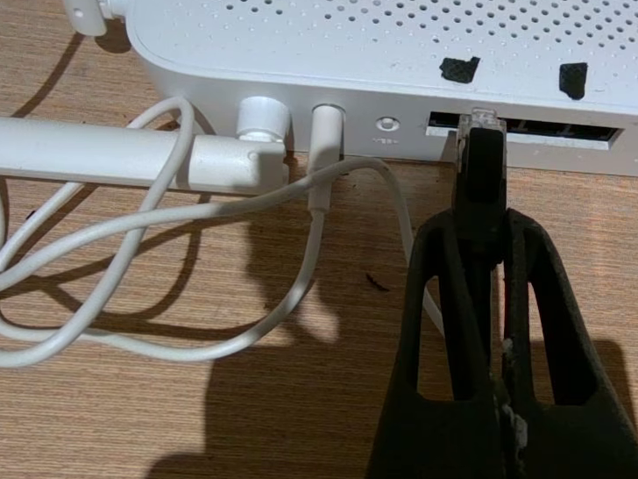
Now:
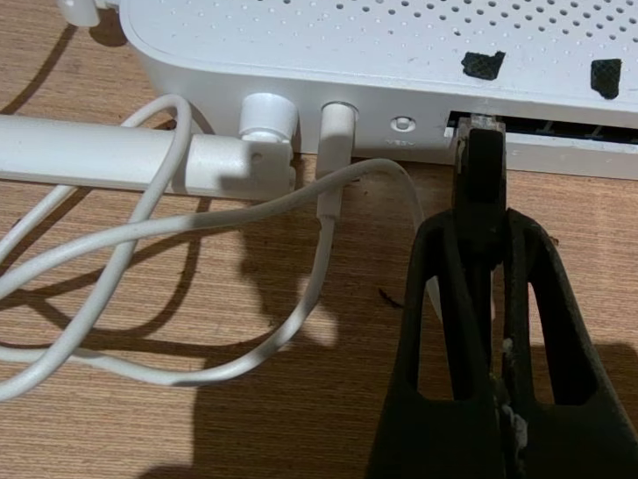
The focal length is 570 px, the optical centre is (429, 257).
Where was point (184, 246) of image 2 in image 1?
[186, 236]
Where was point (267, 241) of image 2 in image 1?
[262, 230]
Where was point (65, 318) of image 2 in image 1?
[76, 302]
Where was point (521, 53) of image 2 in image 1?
[494, 58]
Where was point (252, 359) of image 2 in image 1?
[248, 337]
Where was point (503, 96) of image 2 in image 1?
[478, 97]
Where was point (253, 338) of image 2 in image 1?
[250, 319]
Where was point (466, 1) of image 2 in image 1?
[444, 10]
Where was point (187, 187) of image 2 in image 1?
[190, 183]
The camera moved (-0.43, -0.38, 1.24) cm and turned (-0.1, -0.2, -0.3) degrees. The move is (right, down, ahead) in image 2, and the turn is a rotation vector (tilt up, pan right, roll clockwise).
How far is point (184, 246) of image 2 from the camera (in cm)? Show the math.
In image 1: (186, 236)
Lens distortion: small
With the camera's turn undone = (186, 236) rotated by (0.1, 0.2, 0.3) degrees = (188, 234)
Shift in y = 234 - 246 = -12 px
Pixels from centre = 234 - 257 = -23 px
Depth = (focal length · move down - pixels from centre · move ahead) / shift = (570 · (-0.38) - (-23) · 1.24) / (-12) = (-216.6 - (-28.52)) / (-12) = -188.08 / (-12) = 15.7 cm
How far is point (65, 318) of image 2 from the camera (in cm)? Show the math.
In image 1: (76, 302)
Lens distortion: small
With the camera's turn undone = (76, 302) rotated by (0.1, 0.2, 0.3) degrees = (79, 299)
Shift in y = 299 - 318 = -19 px
Pixels from centre = 299 - 257 = 42 px
Depth = (focal length · move down - pixels from centre · move ahead) / shift = (570 · (-0.38) - 42 · 1.24) / (-19) = (-216.6 - 52.08) / (-19) = -268.68 / (-19) = 14.1 cm
